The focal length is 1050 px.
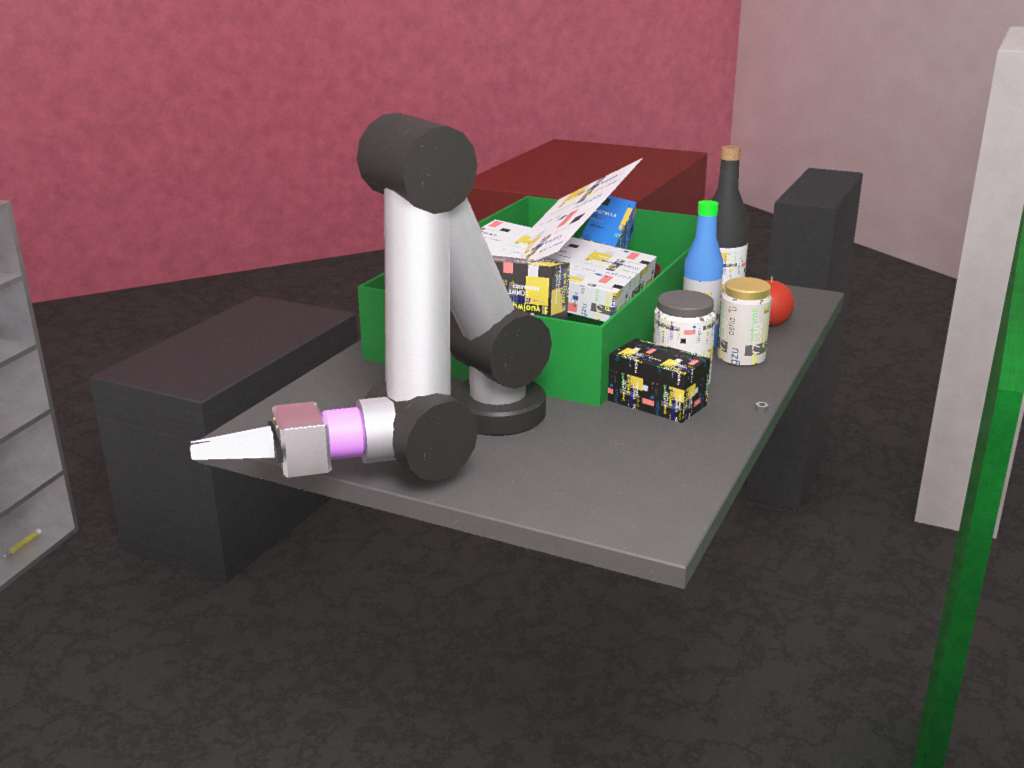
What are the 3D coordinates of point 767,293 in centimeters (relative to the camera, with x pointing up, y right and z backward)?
(13.5, 38.2, -157.5)

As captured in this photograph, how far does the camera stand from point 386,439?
1234mm

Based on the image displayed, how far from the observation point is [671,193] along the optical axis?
3.345 metres

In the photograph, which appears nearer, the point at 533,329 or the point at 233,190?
the point at 533,329

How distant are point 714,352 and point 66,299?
12.149ft

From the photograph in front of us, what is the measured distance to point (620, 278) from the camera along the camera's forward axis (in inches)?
65.92

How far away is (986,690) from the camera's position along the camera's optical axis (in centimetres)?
227.9

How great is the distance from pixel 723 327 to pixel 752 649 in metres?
1.084

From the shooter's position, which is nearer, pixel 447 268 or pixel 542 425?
pixel 447 268

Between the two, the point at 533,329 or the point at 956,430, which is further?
the point at 956,430

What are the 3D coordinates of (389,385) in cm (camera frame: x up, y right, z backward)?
(-0.2, -14.6, -125.8)

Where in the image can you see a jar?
[744,321]

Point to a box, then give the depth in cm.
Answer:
(658, 379), 144.1 cm

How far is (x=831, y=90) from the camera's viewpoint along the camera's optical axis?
5.204 meters

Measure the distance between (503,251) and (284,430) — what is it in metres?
0.669

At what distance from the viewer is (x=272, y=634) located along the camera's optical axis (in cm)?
247.0

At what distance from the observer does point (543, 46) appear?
521.7cm

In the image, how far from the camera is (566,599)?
101.84 inches

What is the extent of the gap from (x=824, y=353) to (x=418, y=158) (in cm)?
192.4
